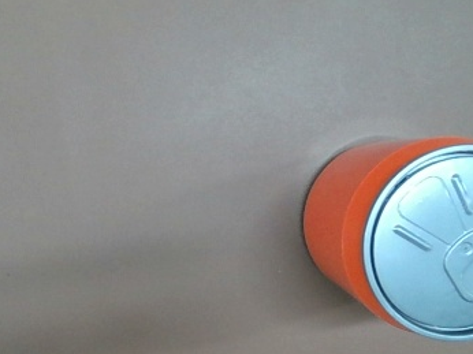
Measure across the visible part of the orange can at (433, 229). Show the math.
True span ≈ 16.6 cm
Edges: (433, 138), (433, 336)
Span in the image = 336 − 138 = 198 px
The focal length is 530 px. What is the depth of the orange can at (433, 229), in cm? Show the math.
Depth = focal length × true span ÷ span in the image = 530 × 16.6 ÷ 198 = 44.4 cm
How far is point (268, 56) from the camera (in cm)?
60.4
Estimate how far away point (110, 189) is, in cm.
63.1
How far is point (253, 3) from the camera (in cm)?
59.4
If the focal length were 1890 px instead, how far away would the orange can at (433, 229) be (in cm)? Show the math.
Depth = focal length × true span ÷ span in the image = 1890 × 16.6 ÷ 198 = 158.5 cm
